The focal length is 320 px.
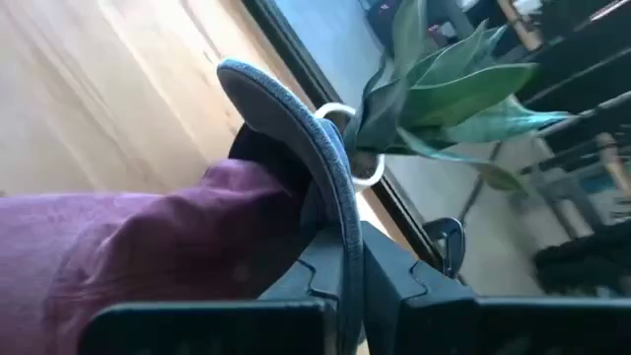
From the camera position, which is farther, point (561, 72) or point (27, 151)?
point (561, 72)

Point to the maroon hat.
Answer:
(148, 251)

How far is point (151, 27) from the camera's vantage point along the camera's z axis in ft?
1.055

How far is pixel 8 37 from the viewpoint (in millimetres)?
237

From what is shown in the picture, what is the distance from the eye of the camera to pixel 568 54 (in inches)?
96.79

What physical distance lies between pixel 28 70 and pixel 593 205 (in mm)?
3575

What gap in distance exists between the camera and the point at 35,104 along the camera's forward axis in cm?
23.1

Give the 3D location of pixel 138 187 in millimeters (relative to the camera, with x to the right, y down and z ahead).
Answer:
(-146, 8, 254)

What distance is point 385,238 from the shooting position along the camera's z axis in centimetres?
8.9

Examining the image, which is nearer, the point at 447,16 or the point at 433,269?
the point at 433,269

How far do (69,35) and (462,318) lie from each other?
35.0 cm

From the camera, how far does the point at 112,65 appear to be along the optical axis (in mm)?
280

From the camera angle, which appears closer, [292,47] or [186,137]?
[186,137]

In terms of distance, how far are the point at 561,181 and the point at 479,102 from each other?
337.6 centimetres

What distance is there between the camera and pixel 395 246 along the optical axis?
0.272 feet

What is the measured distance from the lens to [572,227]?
2849 millimetres

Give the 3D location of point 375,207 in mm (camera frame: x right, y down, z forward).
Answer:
(73, 40, 426)

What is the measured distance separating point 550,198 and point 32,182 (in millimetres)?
3617
